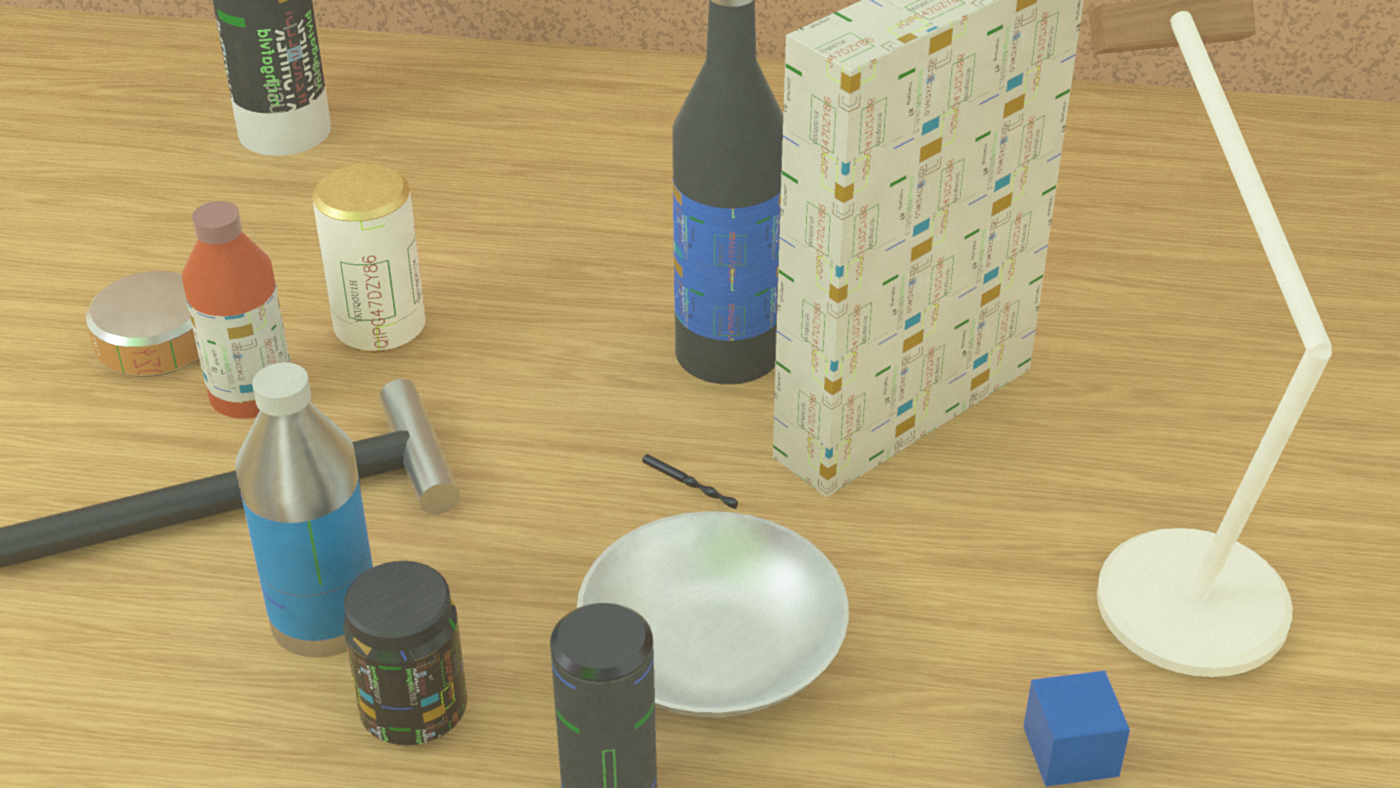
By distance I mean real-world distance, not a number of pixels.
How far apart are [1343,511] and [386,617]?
622 millimetres

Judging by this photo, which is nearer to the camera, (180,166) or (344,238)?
(344,238)

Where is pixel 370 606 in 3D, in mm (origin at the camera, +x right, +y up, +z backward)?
(-180, -116, -1045)

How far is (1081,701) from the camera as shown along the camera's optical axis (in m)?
1.061

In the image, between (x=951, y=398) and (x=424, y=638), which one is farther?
(x=951, y=398)

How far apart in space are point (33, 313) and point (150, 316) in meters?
0.119

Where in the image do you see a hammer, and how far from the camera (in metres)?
[223, 493], 1.220 metres

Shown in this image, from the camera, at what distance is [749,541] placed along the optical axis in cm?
118.1

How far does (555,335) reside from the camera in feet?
4.511

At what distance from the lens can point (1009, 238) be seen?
4.055ft

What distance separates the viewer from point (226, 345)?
4.149 feet

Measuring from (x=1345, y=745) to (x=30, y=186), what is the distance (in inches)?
41.84

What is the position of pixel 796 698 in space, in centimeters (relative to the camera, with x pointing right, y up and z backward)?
(5.7, -17.9, -111.9)

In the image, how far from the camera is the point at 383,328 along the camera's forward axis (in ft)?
4.405

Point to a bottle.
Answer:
[302,513]

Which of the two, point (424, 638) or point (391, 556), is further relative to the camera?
point (391, 556)

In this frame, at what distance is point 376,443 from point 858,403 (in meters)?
0.316

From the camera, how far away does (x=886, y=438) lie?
1260 millimetres

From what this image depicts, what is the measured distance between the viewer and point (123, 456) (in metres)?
1.278
